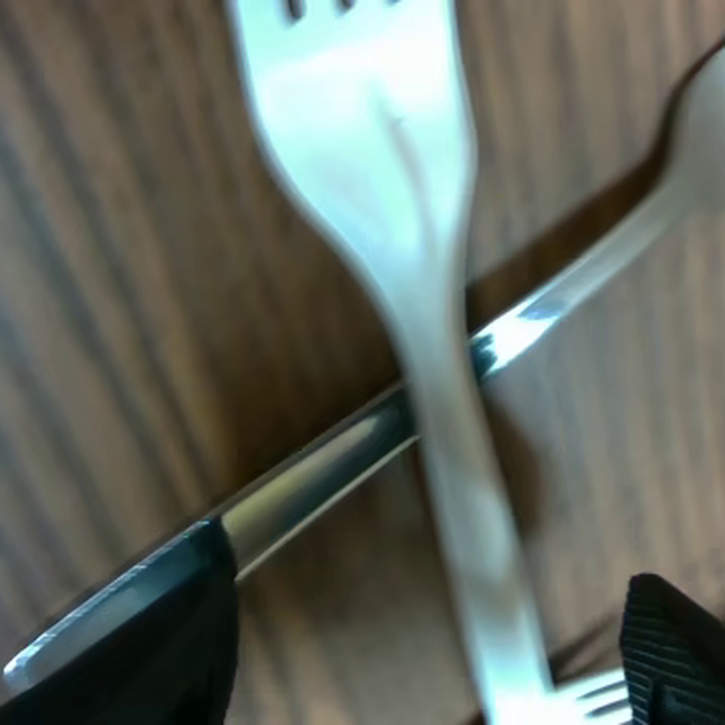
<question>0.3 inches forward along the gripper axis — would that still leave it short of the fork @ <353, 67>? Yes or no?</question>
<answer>Yes</answer>
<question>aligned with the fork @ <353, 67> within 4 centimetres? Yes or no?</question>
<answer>No</answer>
